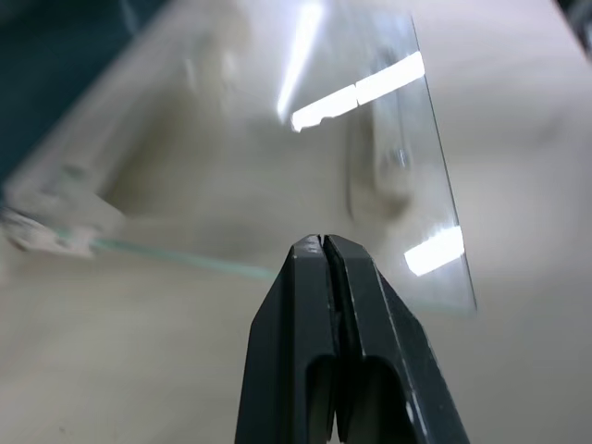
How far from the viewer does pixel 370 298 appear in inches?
2.61

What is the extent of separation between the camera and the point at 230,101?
248 millimetres

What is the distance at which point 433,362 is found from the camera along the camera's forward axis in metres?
0.060

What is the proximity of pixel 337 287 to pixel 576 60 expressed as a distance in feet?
1.379

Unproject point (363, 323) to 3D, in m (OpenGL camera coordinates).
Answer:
(0.011, -0.017, -0.062)

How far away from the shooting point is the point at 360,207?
20.4 cm

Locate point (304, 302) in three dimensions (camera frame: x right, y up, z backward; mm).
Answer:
(2, -14, -66)

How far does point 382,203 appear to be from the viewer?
20.7 centimetres

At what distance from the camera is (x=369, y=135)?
0.788ft

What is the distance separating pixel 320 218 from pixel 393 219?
0.040m

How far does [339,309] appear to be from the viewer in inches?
2.62

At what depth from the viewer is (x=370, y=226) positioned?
0.197m

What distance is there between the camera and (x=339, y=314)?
2.58 inches

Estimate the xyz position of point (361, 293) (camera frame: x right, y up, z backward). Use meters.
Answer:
(0.012, -0.013, -0.067)
